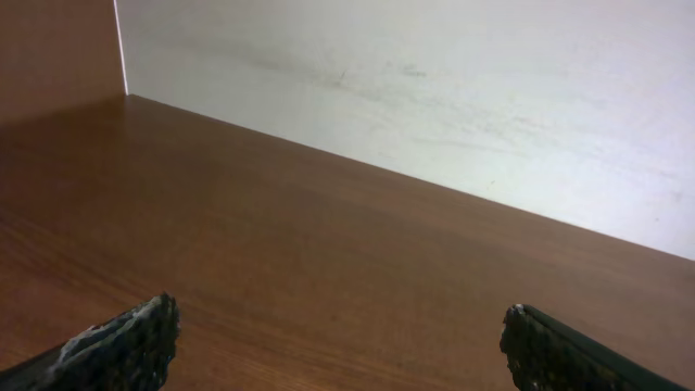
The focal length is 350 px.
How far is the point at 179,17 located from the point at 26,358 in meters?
0.54

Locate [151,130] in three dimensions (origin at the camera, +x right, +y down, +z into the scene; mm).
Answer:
(-313, -103, 558)

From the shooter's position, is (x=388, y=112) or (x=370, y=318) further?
(x=388, y=112)

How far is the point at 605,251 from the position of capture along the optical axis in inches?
21.51

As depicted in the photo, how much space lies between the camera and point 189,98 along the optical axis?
649 millimetres

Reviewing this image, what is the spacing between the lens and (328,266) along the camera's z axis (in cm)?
37.7

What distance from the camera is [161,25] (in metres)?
0.60

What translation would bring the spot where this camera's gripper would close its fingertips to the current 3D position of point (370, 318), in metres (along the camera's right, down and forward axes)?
(0.022, 0.081, 0.233)

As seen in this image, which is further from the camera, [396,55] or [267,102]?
[267,102]

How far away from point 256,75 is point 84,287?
42.7 centimetres

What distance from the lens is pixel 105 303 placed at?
0.919ft

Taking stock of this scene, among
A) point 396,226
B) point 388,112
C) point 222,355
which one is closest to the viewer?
point 222,355

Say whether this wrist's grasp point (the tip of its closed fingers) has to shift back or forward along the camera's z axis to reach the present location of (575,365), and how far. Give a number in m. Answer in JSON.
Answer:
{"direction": "back", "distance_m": 0.025}

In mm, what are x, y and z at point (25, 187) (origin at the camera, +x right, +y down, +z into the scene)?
(-349, -9, 378)

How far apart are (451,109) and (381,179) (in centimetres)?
15.8

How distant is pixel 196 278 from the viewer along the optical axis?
324mm

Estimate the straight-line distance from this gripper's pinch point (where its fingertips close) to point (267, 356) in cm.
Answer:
20.8

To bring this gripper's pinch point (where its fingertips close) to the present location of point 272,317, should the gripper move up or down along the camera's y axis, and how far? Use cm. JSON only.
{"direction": "down", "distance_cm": 7.2}

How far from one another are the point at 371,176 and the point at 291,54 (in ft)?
0.78

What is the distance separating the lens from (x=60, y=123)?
51.7 cm

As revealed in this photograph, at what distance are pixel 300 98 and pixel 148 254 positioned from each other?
1.205ft

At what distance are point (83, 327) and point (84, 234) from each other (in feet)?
0.38

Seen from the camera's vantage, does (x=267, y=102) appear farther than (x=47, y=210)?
Yes

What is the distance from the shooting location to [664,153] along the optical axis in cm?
52.4

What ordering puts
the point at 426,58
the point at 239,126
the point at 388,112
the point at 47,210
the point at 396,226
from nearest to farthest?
the point at 47,210
the point at 396,226
the point at 426,58
the point at 388,112
the point at 239,126

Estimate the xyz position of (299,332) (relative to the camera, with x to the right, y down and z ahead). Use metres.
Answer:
(-0.041, 0.116, 0.297)

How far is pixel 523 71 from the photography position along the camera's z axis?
516mm
